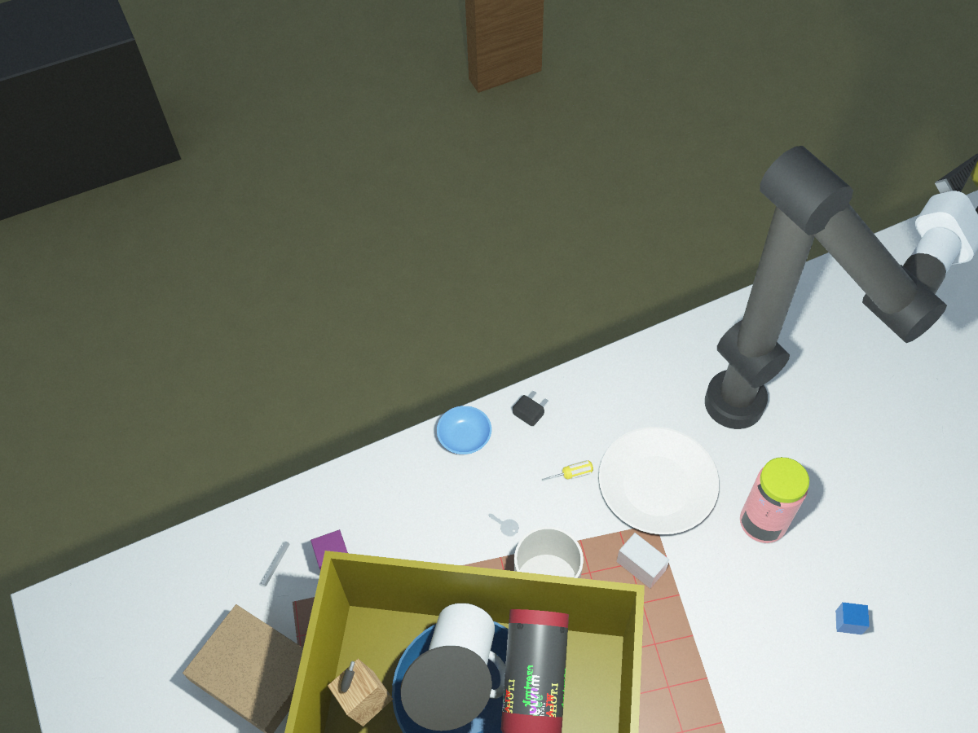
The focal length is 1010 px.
The Euclidean distance from the plate at column 658, row 480 to the charger at column 529, row 409 measures 0.21 m.
The charger at column 529, row 409 appears at a camera distance of 1.48 m.
Point column 551, row 220 has a depth from the camera of 2.61 m.
By my estimate, point column 689, row 465 is 1.44 m from the camera.
The block at column 852, row 618 sits 1.29 m from the camera.
From the lens, the plate at column 658, row 480 is about 1.43 m away.
The 3D distance between point column 235, row 672 and point column 551, row 220 comes to 1.62 m.
